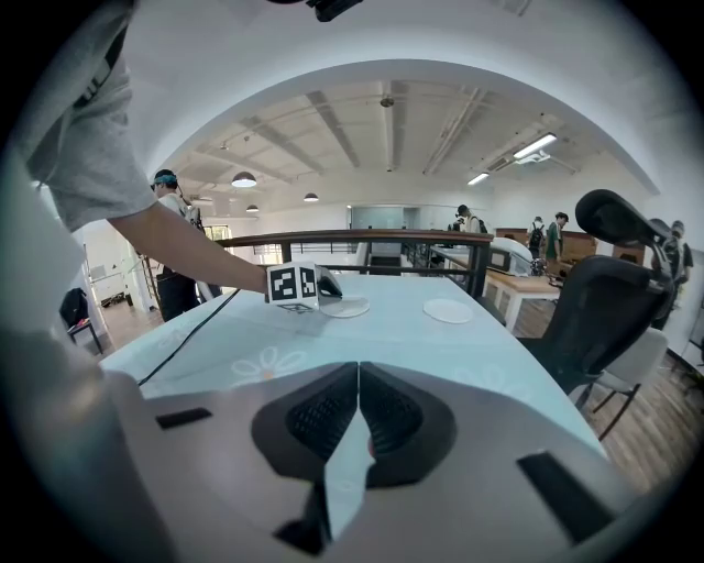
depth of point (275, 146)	3533 millimetres.
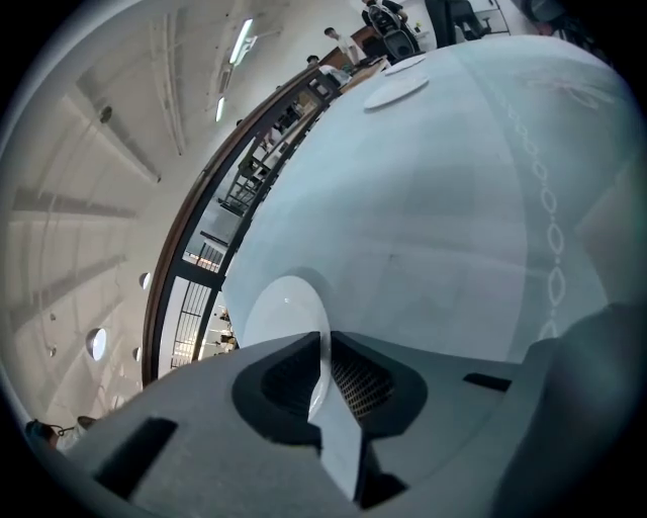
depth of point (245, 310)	244 millimetres.
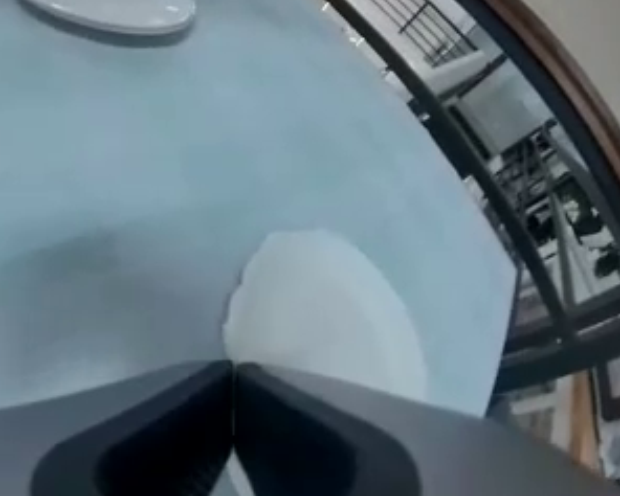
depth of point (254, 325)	160 millimetres.
